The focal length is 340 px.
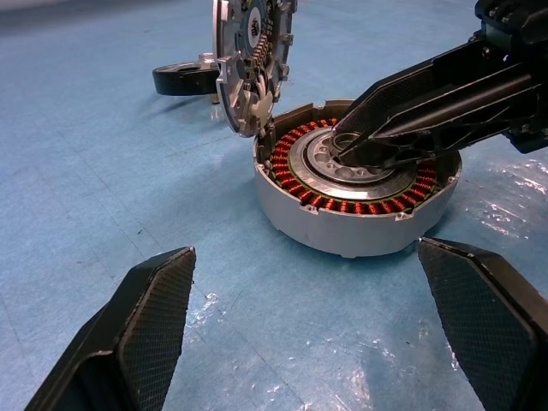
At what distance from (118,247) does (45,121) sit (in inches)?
5.63

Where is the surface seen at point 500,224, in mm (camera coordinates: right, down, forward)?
(110, 8, 160)

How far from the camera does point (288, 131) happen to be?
17.8 cm

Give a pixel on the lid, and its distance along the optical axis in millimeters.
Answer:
(249, 60), 132 millimeters

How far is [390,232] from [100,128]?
0.197 meters

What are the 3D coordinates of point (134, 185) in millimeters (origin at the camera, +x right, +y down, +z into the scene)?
(-75, -12, 182)

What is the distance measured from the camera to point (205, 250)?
149 mm

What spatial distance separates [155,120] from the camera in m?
0.232

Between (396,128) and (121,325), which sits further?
(396,128)

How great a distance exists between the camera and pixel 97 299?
13.1cm

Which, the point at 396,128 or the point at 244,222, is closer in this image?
the point at 396,128

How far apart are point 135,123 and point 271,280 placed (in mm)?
157

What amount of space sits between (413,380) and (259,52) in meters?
0.136

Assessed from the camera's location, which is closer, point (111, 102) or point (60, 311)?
point (60, 311)

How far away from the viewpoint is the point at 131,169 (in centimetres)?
19.3

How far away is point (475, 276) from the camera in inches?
2.93

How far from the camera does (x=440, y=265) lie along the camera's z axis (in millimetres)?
91

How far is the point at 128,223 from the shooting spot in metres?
0.161
